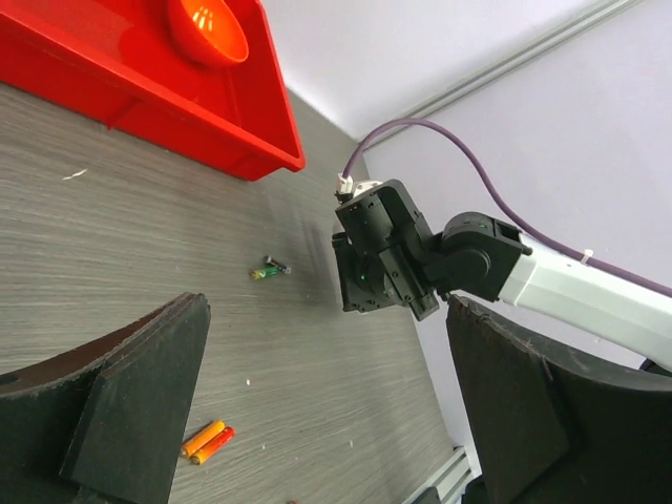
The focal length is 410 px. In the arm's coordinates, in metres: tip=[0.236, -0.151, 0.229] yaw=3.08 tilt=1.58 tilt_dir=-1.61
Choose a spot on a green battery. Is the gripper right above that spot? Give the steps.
Green battery: pixel (267, 272)
Where the gripper would land: (31, 426)
Gap right in the picture ≈ 0.163 m
Gap up in the picture ≈ 0.217 m
Picture right, in the arm's axes = (cos(yaw), sin(yaw)) = (cos(3.08), sin(3.08)) = (-0.998, 0.062)
Picture up, in the arm's axes = (-sin(yaw), cos(yaw)) = (-0.062, -0.998)
Move = gap right * picture right + gap up * picture up = 0.163 * (-0.998, 0.062) + 0.217 * (-0.062, -0.998) = (-0.176, -0.206) m
Target = tip + move = (0.236, -0.151) + (-0.176, -0.206) = (0.060, -0.357) m
Length of the move = sqrt((-0.176)^2 + (-0.206)^2) = 0.271 m
Lined up (within 0.02 m)? 0.271 >= 0.02, so no
